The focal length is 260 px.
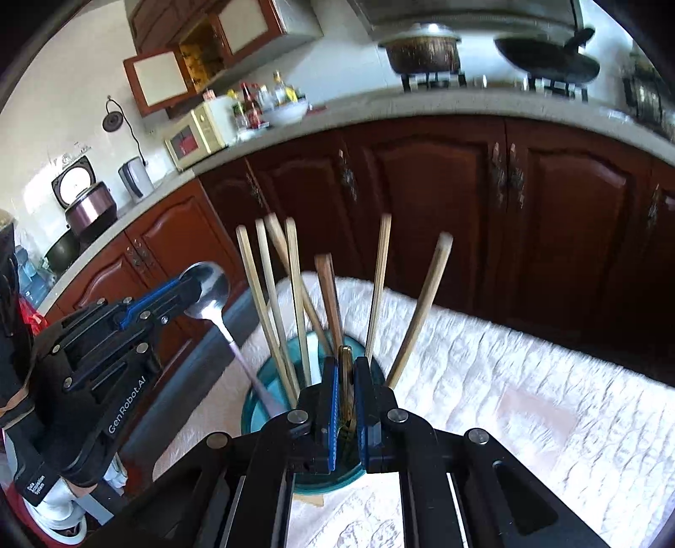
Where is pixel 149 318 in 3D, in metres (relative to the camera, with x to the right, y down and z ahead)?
(-0.108, 0.010, 0.119)

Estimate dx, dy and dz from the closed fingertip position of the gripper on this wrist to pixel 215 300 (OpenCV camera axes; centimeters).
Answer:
(-8.8, -3.6, 3.8)

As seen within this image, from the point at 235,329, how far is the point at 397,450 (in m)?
1.320

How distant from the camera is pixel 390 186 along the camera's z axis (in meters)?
0.620

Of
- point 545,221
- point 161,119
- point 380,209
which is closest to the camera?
point 545,221

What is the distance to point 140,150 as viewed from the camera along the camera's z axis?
3.352 ft

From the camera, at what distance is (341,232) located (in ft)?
2.691

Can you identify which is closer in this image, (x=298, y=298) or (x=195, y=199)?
(x=298, y=298)

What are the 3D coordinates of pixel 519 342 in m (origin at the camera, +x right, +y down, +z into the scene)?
(0.188, 0.044, 0.224)

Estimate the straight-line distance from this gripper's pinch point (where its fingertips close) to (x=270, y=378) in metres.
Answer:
0.100

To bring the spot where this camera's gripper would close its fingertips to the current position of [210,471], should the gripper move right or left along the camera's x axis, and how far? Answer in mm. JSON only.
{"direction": "left", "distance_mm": 37}

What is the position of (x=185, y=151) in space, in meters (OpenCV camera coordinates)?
(-0.869, -0.836, 1.100)

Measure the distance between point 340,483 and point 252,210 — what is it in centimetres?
100.6

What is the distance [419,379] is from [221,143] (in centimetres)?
129.6

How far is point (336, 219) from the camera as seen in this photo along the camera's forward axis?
79.3cm

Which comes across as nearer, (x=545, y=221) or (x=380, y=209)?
(x=545, y=221)

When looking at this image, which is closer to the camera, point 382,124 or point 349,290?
point 349,290

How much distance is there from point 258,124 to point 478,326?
45.68 inches

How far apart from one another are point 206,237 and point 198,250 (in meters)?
0.072

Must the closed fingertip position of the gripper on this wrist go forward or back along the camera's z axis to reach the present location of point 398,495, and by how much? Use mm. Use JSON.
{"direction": "forward", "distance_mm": 71}

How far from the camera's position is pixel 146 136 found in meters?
1.015

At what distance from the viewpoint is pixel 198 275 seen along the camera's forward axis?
6.19 inches

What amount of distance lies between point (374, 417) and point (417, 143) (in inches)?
23.68

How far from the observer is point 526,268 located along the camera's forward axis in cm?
55.4

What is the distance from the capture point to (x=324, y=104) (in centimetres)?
97.8

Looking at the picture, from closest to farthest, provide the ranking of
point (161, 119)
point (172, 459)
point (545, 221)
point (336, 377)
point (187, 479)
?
point (187, 479) < point (336, 377) < point (172, 459) < point (545, 221) < point (161, 119)

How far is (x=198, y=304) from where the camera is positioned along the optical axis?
15.9cm
